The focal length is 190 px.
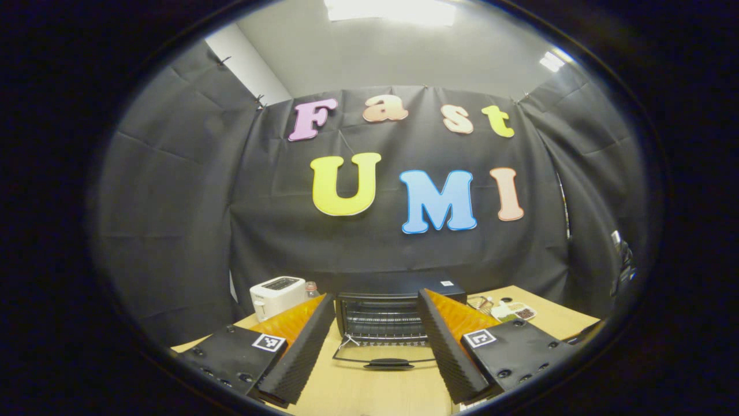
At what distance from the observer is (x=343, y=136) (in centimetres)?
93.1

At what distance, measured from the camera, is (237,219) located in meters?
0.841

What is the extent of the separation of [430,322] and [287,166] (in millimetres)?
1021

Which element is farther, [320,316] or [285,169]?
[285,169]

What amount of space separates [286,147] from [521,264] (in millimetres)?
1522

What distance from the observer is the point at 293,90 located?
1.931 metres

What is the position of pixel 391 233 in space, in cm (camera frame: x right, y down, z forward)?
(9.8, 10.5, 80.6)

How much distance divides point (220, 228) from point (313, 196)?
0.551m

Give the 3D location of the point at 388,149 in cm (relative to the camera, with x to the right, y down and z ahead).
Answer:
(9.3, -35.7, 87.3)

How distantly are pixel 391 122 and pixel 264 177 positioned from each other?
784 millimetres

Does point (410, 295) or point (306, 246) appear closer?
point (410, 295)

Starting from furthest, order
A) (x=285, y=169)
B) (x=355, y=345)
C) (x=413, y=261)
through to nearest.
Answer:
(x=285, y=169)
(x=413, y=261)
(x=355, y=345)

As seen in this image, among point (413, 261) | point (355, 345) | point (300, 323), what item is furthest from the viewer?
point (413, 261)

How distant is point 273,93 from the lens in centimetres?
160.9

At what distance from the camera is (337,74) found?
66.97 inches

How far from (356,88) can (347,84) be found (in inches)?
47.91

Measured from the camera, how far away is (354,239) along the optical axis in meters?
0.816

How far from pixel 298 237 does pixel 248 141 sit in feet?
2.657

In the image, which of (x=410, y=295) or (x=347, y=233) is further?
(x=347, y=233)

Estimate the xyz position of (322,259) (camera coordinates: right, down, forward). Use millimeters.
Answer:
(-219, 247, 814)

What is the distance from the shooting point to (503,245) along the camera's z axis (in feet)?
2.403

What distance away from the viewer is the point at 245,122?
91.8 centimetres

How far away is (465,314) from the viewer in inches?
3.59
